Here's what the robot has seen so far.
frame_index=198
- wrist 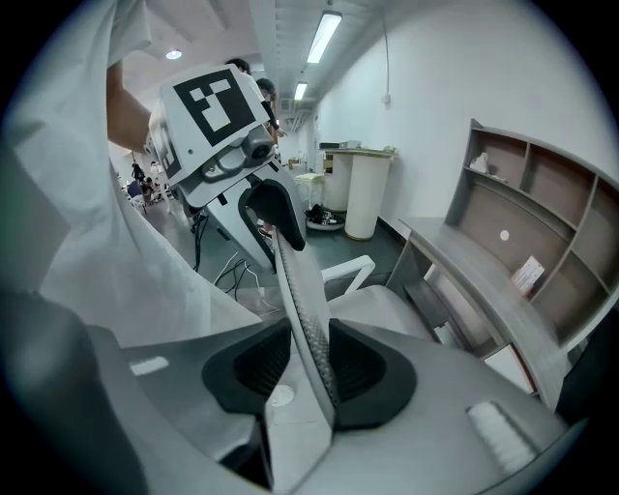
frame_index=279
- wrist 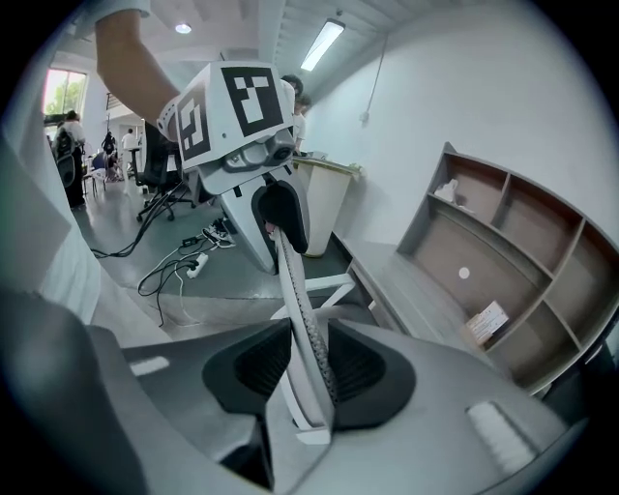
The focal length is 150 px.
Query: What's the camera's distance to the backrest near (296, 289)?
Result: About 13.4cm.
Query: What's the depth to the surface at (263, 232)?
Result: 13.6cm, roughly.
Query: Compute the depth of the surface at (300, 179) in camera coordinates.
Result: 149.1cm, roughly.
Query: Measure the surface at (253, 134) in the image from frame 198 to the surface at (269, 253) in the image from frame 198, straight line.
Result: roughly 11.3cm
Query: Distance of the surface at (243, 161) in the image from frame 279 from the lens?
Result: About 10.6cm.
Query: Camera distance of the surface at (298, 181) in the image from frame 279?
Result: I'd say 16.6cm.
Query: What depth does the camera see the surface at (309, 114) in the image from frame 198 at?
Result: It's about 398.8cm away.
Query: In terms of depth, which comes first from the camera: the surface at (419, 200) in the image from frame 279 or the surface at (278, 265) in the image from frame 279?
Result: The surface at (278, 265) in the image from frame 279 is closer.
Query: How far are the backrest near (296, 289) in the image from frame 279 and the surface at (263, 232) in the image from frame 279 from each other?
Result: Roughly 6.3cm.
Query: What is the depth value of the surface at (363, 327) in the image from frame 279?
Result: Estimated at 7.9cm.
